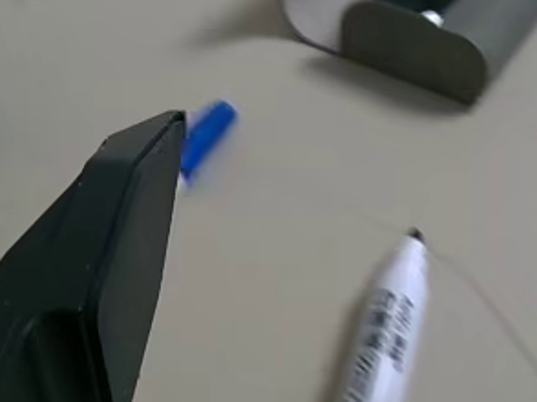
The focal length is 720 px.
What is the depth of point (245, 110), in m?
0.25
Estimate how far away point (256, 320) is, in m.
0.18
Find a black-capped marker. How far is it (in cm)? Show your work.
Pixel: (380, 333)
Endpoints: (359, 330), (414, 348)
Apparent size = √((414 - 359)² + (348 - 330)²) = 58 px
Physical size ≈ 1.4 cm
Distance = focal length × physical size / apparent size = 720 × 1.4 / 58 = 17.4 cm
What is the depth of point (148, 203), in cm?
10.4
